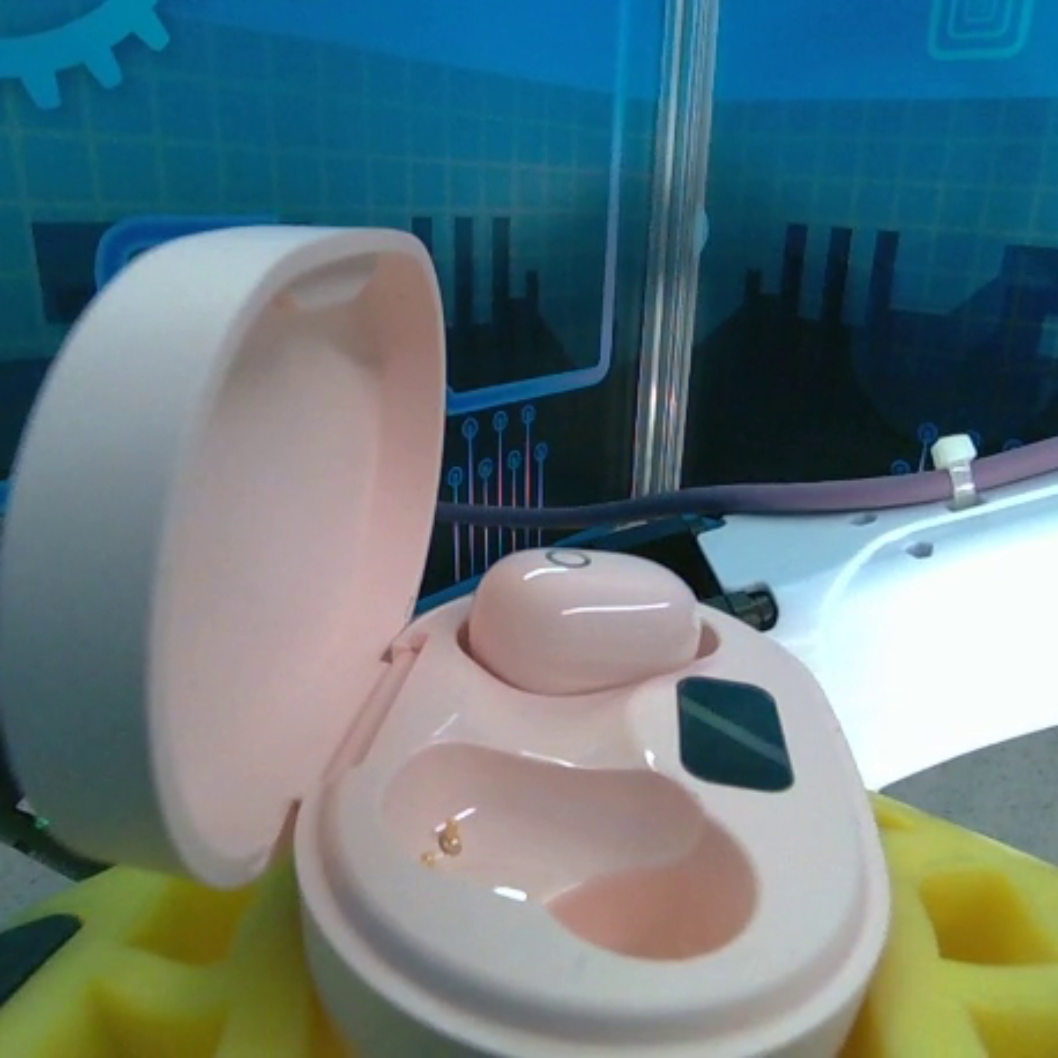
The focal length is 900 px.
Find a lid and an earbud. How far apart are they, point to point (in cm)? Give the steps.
Lid: pixel (132, 555), depth ≈ 4.4 cm
Earbud: pixel (564, 620), depth ≈ 8.1 cm
Difference across the image ≈ 2.2 cm
Depth difference = 8.1 - 4.4 = 3.7 cm
Straight-line distance = √(difference across the image² + depth difference²) = √(2.2² + 3.7²) = 4.3 cm
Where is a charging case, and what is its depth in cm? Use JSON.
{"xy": [620, 890], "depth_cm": 6.3}
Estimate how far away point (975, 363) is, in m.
0.766
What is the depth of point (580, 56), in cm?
76.0
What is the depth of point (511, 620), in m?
0.082
